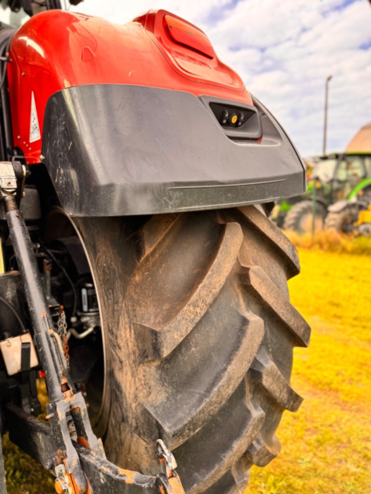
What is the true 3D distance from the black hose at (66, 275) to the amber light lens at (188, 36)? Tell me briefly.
Just about 3.0 feet.
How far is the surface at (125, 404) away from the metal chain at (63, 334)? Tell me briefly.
Straight line: 1.0 feet.
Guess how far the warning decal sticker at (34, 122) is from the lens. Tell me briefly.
Maybe 6.0 feet.
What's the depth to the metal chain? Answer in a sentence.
The depth is 6.4 feet.
